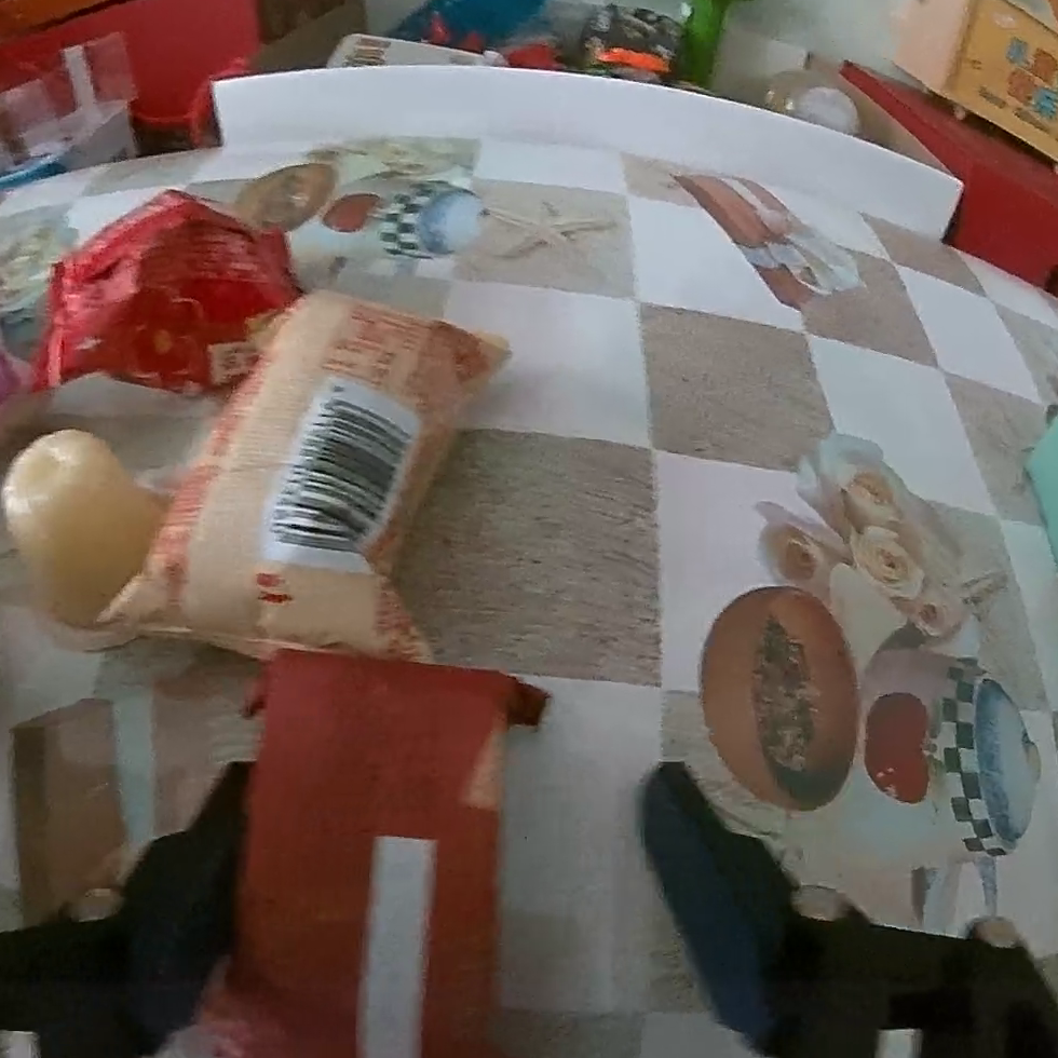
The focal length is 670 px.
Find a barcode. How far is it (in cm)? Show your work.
Position in the image: (339, 485)
Edges: (294, 458), (391, 497)
Apparent size = √((391 − 294)² + (497 − 458)²) = 105 px
Actual size ≈ 1.9 cm
Depth = focal length × actual size ÷ apparent size = 670 × 1.9 ÷ 105 = 12.1 cm
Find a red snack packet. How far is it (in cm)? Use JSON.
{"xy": [171, 295], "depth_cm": 14.5}
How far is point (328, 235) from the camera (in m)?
0.210
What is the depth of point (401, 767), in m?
0.100
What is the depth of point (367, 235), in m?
0.209
